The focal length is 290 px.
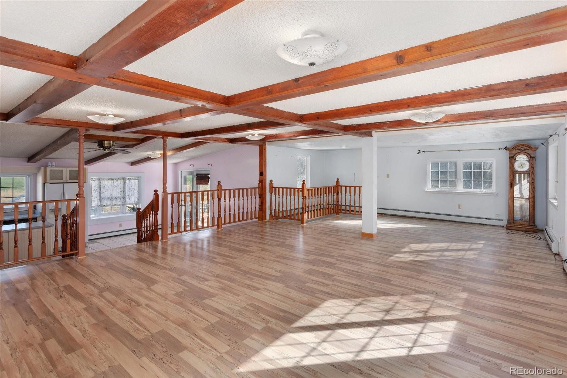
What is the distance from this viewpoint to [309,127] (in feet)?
15.0

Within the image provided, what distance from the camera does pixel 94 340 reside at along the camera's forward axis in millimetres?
2240

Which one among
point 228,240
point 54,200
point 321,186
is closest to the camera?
point 54,200

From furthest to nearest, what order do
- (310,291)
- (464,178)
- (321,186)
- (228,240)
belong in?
(321,186) > (464,178) > (228,240) > (310,291)

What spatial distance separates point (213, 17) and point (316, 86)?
117cm

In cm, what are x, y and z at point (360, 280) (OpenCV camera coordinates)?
(95, 112, 352)

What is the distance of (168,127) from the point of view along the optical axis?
17.0 ft

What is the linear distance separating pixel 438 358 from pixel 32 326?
3260 mm

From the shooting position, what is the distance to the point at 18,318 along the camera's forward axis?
8.43 ft

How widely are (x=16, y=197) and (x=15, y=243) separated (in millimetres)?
4635

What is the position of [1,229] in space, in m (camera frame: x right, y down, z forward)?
(-3.65, 0.52, 3.70)

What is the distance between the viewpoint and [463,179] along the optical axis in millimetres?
7477

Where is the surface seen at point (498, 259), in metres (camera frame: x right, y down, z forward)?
(3.24, 1.07, 4.32)

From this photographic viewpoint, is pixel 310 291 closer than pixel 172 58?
No

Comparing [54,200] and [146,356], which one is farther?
[54,200]

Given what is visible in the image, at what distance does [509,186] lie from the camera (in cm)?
644

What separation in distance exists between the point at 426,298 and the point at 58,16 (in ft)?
12.1

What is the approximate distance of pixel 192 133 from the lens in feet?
19.6

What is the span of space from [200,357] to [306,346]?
778mm

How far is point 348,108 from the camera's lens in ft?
12.5

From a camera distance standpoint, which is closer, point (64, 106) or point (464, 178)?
point (64, 106)

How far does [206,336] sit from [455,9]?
8.90 ft

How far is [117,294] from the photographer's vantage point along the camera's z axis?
308cm
